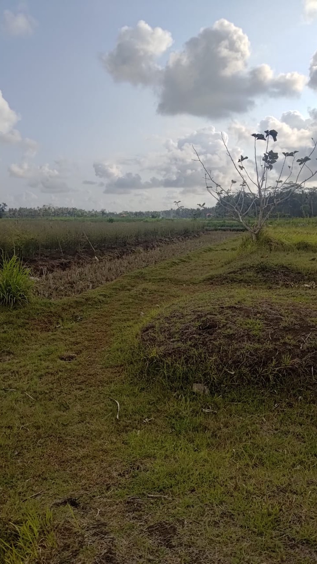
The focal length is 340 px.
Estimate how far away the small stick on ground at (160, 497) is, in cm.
191.2
